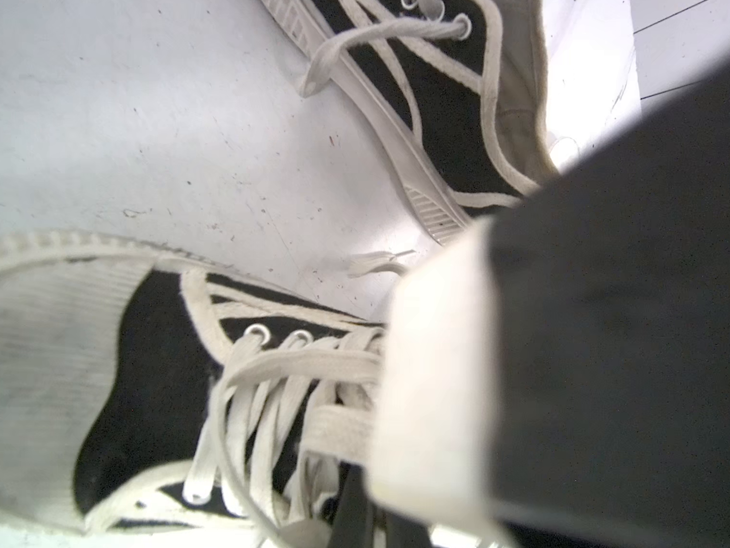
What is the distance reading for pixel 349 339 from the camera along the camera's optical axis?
0.329ft

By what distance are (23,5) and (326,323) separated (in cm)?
14.8

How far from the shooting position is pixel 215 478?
8.9 centimetres

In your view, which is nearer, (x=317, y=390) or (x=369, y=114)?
(x=317, y=390)

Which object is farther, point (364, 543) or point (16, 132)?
point (16, 132)

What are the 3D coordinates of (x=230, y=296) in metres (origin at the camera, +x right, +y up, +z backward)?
(-0.043, -0.007, -0.106)

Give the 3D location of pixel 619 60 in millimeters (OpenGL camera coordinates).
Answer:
(285, 224, -359)

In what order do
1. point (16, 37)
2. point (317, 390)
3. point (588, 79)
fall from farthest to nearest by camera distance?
point (588, 79)
point (16, 37)
point (317, 390)

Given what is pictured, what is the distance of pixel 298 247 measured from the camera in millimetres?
176

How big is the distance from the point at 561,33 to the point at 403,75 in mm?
255

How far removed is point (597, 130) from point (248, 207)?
14.67 inches

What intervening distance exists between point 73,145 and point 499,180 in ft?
0.587

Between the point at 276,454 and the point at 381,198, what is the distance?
5.90 inches

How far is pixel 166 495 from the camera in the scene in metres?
0.095

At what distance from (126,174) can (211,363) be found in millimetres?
89

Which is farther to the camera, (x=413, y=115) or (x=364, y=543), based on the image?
(x=413, y=115)

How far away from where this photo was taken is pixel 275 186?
0.548ft

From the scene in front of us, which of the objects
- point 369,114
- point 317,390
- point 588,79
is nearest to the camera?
point 317,390

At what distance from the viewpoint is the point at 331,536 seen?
6.3 cm

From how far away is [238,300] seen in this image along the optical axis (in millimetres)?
106

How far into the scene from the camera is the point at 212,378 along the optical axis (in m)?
0.097

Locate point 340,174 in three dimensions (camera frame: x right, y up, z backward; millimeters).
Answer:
(-14, 53, -186)

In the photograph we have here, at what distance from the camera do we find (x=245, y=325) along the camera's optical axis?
101mm
